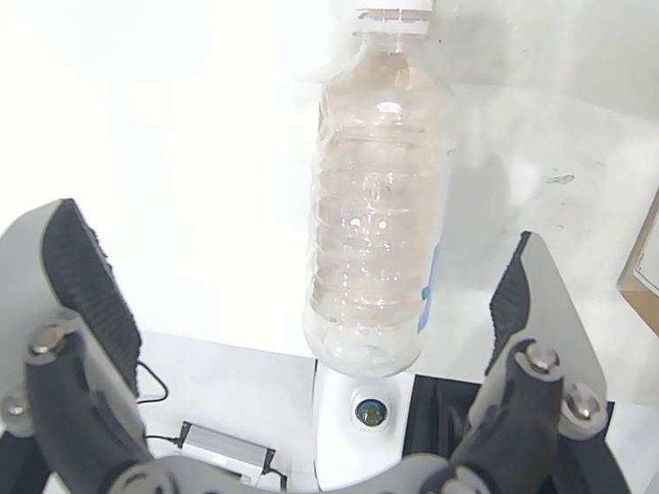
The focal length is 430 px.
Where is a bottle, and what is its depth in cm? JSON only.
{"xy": [386, 140], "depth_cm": 17.2}
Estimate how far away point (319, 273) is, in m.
0.21
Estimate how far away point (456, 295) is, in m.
0.26
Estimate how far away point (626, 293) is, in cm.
23.1
